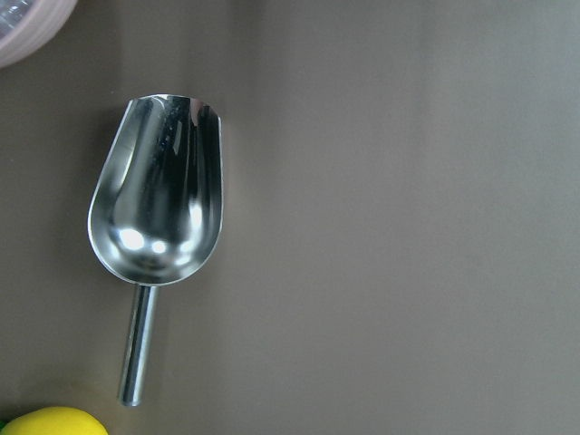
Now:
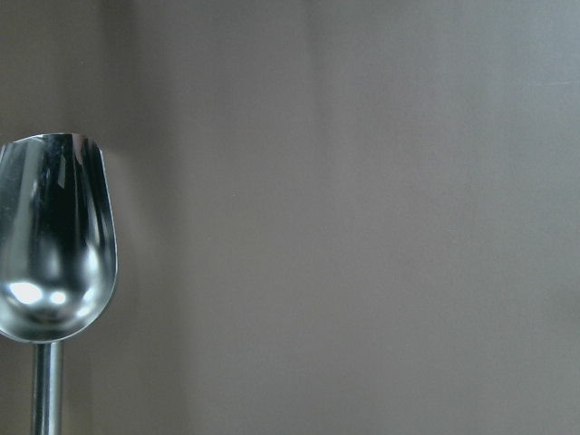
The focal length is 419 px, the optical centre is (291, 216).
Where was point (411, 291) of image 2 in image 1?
[470, 286]
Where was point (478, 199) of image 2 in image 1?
[547, 212]
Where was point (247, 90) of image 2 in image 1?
[356, 78]
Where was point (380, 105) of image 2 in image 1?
[474, 111]
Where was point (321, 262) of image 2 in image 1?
[393, 248]
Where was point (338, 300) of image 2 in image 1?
[403, 285]
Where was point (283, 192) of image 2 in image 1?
[371, 179]
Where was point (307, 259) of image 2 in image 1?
[382, 244]
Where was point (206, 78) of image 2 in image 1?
[319, 61]
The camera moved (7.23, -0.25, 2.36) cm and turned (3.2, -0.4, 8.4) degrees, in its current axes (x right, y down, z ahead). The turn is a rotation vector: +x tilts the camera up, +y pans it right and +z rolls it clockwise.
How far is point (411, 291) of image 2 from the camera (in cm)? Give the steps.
Same point in image 1: (470, 286)
Lens distortion: small
Without the rotation = (470, 286) rotated by (-3.2, 0.4, -8.4) degrees = (485, 283)
Parallax in x = 485 − 411 = 74 px
Pixels from centre = 485 − 291 = 194 px
Depth = (focal length × move right − pixels from centre × move ahead) / parallax = (419 × 7.23 − 194 × 2.36) / 74 = (3029.37 − 457.84) / 74 = 2571.53 / 74 = 34.8 cm
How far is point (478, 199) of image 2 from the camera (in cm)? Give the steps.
Same point in image 1: (547, 212)
Lens distortion: small
Without the rotation = (547, 212) rotated by (-3.2, 0.4, -8.4) degrees = (549, 198)
Parallax in x = 549 − 478 = 71 px
Pixels from centre = 549 − 291 = 258 px
Depth = (focal length × move right − pixels from centre × move ahead) / parallax = (419 × 7.23 − 258 × 2.36) / 71 = (3029.37 − 608.88) / 71 = 2420.49 / 71 = 34.1 cm
